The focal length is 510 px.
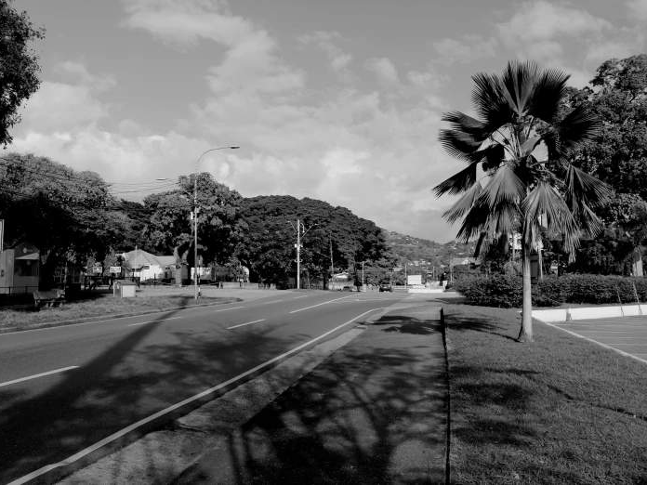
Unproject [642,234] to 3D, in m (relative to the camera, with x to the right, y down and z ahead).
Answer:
(20.41, -0.51, 32.26)

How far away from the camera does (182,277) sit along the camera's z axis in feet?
216

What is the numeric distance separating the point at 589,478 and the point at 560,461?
1.21 feet

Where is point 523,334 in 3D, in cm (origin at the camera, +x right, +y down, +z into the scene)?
(460, 212, 1161)

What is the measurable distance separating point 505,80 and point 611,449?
8.98m

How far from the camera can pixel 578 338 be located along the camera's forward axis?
13005mm

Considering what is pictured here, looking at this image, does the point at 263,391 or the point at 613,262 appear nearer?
the point at 263,391

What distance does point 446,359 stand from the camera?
9719 millimetres

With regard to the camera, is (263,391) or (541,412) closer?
(541,412)

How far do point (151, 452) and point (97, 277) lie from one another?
6155cm

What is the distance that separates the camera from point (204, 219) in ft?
173

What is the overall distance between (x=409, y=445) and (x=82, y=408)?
13.7 feet

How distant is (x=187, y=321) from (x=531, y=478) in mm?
15045

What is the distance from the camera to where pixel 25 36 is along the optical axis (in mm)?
16237

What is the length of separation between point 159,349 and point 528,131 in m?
9.85

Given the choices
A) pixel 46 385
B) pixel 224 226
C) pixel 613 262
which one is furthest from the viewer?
pixel 224 226

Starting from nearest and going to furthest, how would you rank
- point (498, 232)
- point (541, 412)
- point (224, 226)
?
point (541, 412)
point (498, 232)
point (224, 226)

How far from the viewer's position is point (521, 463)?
14.1 ft

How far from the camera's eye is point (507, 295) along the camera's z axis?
25.5 meters

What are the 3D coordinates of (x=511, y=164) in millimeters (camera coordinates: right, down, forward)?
(4388, -1810, 11800)

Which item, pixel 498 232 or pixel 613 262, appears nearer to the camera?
pixel 498 232

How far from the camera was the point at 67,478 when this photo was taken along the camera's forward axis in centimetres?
443

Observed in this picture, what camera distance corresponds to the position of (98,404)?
6.70 m
